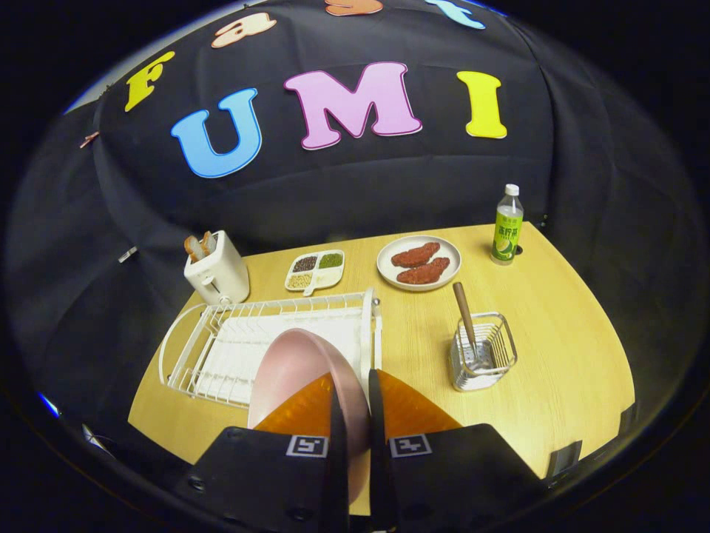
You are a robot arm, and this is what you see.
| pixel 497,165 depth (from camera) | 63 cm |
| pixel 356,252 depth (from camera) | 67 cm |
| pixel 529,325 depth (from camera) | 35 cm |
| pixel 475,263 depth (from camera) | 53 cm |
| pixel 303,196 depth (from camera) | 69 cm |
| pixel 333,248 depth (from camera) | 71 cm |
